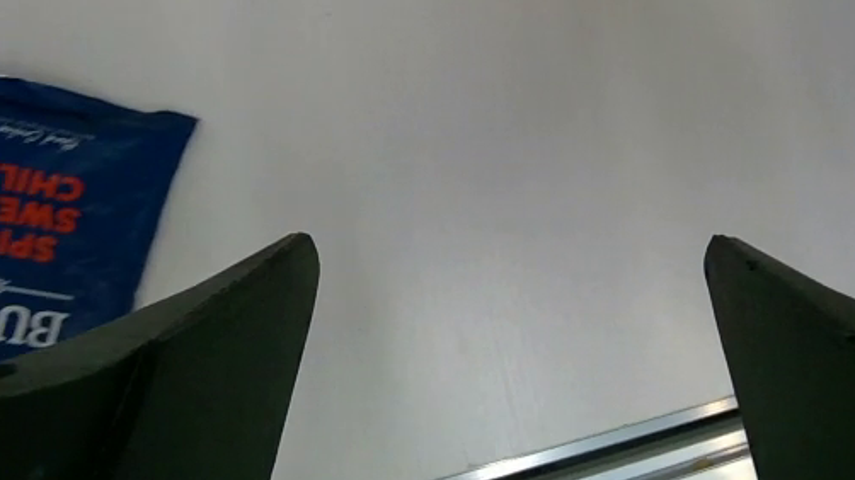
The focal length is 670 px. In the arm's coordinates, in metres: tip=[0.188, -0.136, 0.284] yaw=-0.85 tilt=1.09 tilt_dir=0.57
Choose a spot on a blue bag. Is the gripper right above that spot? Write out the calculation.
Blue bag: pixel (74, 167)
Spot straight below the gripper: (401, 285)
Error right in the picture: about -0.181 m
Error up in the picture: about 0.059 m
Picture right, in the arm's axes = (cos(yaw), sin(yaw)) = (cos(-0.85), sin(-0.85)) = (0.660, -0.751)
Picture up, in the arm's axes = (-sin(yaw), cos(yaw)) = (0.751, 0.660)
Move = error right * picture right + error up * picture up = -0.181 * (0.660, -0.751) + 0.059 * (0.751, 0.660) = (-0.075, 0.175) m
New position = tip + move = (0.188, -0.136) + (-0.075, 0.175) = (0.113, 0.039) m
Distance to move = sqrt((-0.075)^2 + 0.175^2) = 0.190 m
Lined up (within 0.02 m)? 0.190 >= 0.02, so no
